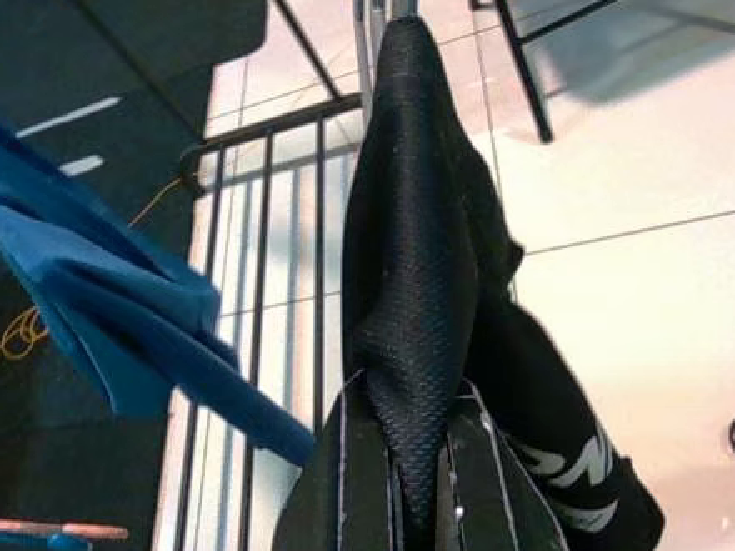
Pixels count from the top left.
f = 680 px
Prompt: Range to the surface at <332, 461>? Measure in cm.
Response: Roughly 7.6 cm from the viewpoint.

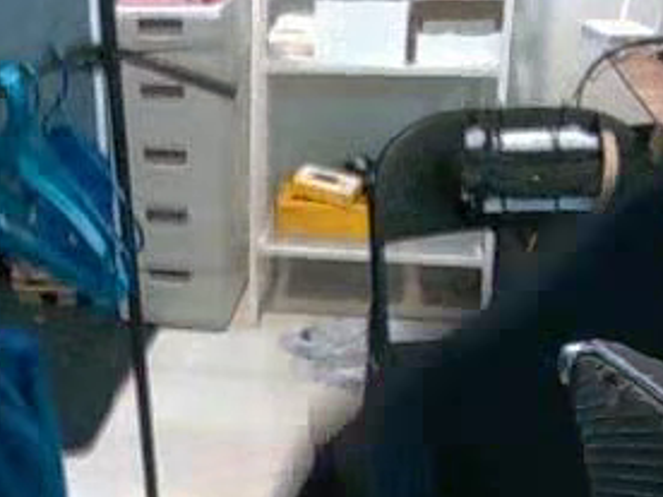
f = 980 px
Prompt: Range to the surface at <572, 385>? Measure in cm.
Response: Roughly 11.5 cm from the viewpoint.

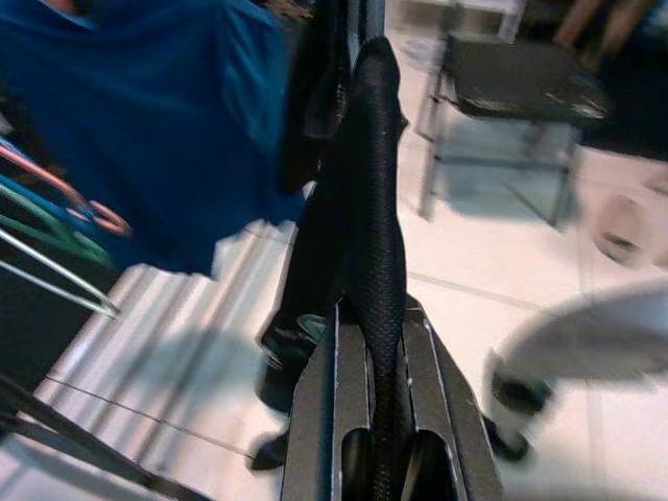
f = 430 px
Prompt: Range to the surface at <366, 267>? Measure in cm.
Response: Roughly 8.6 cm from the viewpoint.

